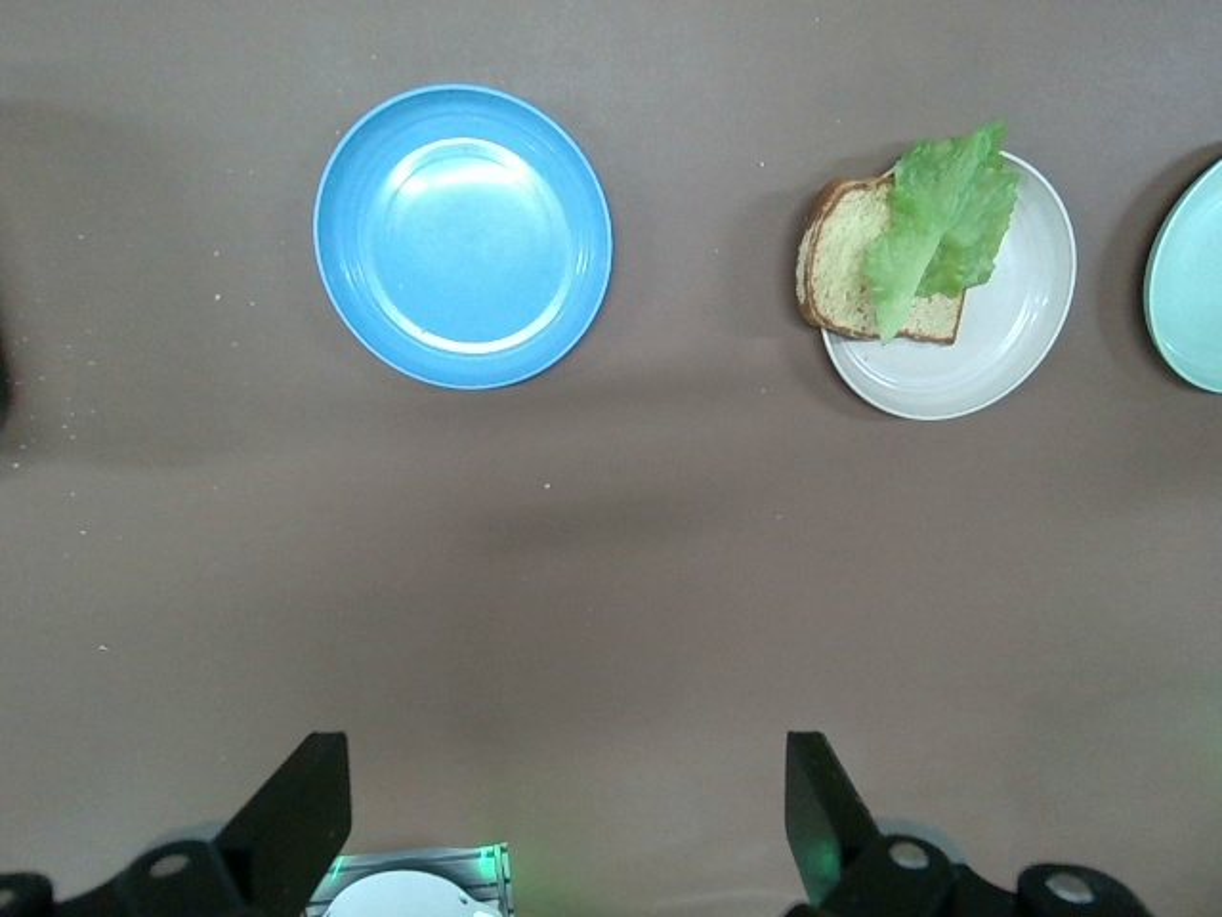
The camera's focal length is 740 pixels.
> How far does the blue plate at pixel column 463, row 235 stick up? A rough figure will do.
2 centimeters
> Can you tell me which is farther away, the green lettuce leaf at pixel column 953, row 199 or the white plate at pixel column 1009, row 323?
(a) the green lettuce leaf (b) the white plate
(b) the white plate
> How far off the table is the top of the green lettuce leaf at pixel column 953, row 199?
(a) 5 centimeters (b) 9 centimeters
(b) 9 centimeters
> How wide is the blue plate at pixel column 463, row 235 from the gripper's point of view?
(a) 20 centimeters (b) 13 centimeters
(a) 20 centimeters
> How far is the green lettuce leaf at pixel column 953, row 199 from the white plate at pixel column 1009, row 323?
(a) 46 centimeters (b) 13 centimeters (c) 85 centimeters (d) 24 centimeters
(b) 13 centimeters
